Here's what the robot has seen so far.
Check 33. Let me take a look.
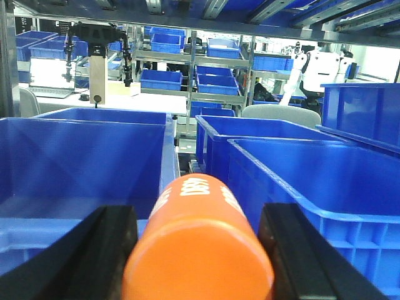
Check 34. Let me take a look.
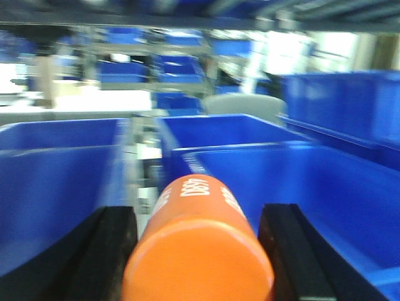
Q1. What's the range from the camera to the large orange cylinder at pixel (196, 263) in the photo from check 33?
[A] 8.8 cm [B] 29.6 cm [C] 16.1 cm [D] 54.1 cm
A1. [A]

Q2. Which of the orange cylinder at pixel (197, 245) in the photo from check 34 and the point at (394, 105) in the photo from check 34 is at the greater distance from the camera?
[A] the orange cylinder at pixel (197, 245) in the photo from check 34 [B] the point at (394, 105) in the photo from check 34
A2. [B]

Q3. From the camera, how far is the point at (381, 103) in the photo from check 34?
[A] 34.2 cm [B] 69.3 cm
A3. [B]

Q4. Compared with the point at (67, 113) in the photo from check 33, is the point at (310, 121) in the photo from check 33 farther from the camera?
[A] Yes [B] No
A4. [A]

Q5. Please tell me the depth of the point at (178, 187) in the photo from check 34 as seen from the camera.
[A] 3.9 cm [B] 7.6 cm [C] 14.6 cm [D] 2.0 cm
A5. [C]

